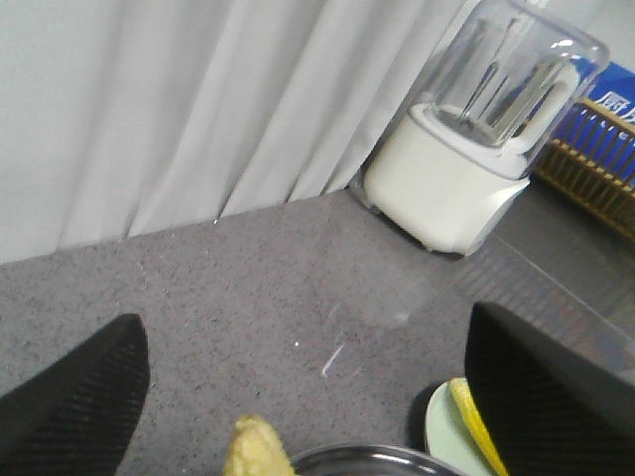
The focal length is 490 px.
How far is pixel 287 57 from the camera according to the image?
1.647ft

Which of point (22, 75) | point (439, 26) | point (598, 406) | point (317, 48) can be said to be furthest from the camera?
point (439, 26)

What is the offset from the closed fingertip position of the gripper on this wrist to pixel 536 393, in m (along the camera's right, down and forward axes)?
(0.042, 0.002, -0.030)

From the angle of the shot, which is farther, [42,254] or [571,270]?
[571,270]

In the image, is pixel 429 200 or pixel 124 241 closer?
pixel 124 241

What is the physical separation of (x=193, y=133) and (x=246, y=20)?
0.113m

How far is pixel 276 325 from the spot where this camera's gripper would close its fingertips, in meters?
0.395

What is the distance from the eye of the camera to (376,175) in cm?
76.1

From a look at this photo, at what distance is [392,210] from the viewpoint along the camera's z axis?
0.743 meters

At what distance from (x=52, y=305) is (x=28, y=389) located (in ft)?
1.218

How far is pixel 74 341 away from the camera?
393mm

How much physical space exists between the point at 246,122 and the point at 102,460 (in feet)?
1.538

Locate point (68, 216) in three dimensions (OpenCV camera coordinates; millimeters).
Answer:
(-213, -1, 445)

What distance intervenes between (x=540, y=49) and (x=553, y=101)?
0.109 m

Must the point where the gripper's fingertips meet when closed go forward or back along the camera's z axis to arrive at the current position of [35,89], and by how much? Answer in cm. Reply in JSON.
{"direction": "forward", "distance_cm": 20.9}

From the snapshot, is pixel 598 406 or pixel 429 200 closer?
pixel 598 406

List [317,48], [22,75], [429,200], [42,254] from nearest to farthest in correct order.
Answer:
[22,75] < [42,254] < [317,48] < [429,200]

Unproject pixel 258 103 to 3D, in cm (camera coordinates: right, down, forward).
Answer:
(-5.1, -12.4, 52.9)

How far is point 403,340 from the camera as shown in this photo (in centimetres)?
57.3

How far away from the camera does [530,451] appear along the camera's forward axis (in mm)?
93

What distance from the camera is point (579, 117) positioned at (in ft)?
3.437

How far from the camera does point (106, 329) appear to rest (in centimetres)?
10.1

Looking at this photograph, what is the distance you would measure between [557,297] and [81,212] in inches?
29.89

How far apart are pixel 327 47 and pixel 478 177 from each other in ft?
0.966

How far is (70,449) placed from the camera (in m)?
0.082

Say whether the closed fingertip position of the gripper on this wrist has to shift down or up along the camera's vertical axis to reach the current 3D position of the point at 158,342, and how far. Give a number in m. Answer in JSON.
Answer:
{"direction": "down", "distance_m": 0.079}

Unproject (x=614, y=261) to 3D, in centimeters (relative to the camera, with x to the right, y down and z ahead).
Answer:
(70.1, 9.8, 111.7)
